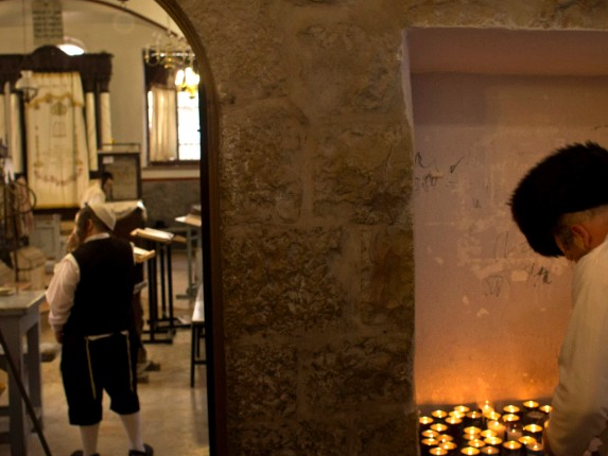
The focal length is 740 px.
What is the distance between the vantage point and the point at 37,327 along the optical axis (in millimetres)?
4640

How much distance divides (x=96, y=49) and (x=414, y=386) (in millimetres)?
14070

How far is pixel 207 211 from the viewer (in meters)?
2.05

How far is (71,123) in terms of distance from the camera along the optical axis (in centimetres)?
1477

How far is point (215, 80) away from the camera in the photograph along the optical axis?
191cm

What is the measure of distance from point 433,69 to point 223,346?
4.04ft

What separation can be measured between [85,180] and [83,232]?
11154 millimetres

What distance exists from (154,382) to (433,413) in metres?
3.84

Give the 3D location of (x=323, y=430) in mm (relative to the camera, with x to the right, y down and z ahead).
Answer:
(53, 556, 2022)

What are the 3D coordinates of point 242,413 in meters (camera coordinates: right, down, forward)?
(-0.17, 0.50, 1.99)

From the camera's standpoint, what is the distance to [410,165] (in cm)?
201

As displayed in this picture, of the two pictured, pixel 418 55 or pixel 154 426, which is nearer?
pixel 418 55

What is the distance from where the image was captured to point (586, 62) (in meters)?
2.44

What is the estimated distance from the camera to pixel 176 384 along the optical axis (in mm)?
5912

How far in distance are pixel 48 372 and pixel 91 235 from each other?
2.61 meters

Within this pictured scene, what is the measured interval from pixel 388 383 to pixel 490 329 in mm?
836

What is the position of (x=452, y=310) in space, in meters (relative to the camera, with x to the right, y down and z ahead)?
(0.55, 0.30, 2.70)

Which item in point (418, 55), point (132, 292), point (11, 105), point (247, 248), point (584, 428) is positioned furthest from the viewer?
point (11, 105)

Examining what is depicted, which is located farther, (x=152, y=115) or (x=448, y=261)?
(x=152, y=115)

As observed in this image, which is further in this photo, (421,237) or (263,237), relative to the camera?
(421,237)

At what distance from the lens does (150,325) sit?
712 cm

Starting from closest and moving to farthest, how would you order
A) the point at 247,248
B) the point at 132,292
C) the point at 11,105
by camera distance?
the point at 247,248, the point at 132,292, the point at 11,105

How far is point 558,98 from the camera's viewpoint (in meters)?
2.68
